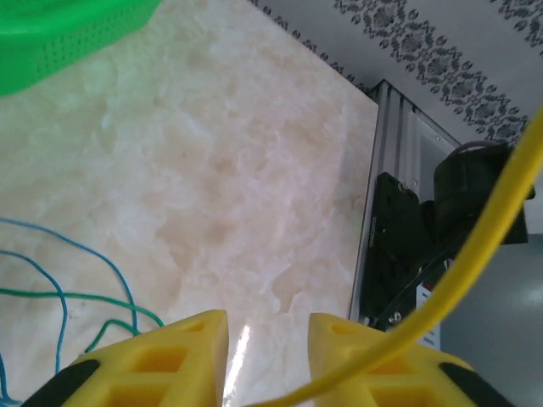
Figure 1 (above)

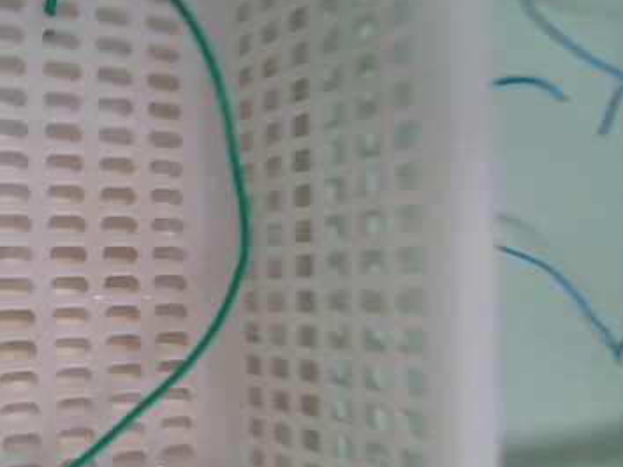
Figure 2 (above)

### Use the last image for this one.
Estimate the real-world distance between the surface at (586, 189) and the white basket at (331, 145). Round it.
18 centimetres

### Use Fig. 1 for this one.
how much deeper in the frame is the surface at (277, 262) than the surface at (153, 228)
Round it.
5 centimetres

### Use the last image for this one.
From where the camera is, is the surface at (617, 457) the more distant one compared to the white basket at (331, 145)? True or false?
true

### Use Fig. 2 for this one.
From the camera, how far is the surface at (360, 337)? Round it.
19 centimetres

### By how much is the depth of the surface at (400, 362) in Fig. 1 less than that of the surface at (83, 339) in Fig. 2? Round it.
15 centimetres

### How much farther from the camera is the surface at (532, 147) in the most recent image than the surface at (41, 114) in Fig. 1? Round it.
6 centimetres

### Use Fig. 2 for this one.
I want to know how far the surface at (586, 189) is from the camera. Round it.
32 centimetres

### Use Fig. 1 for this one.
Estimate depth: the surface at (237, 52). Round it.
40 centimetres

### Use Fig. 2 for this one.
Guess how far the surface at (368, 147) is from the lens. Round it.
19 centimetres

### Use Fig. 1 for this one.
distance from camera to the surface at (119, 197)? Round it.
25 centimetres

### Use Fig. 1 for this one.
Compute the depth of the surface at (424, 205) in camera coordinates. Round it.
35 centimetres

